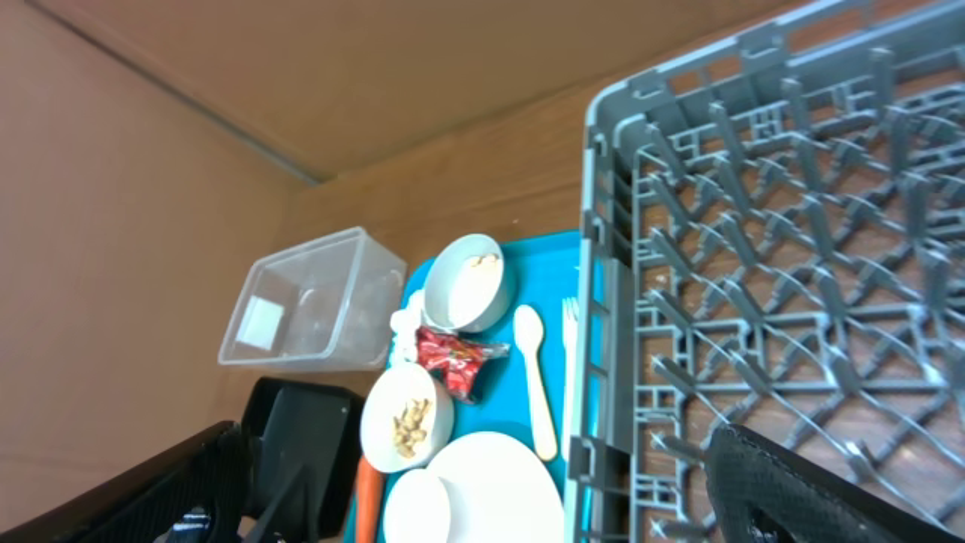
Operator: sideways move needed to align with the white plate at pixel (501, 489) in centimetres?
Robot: 2.1 cm to the right
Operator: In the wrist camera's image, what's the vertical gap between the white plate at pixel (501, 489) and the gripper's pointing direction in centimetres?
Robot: 31.4 cm down
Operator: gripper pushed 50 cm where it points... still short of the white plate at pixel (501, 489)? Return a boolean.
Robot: false
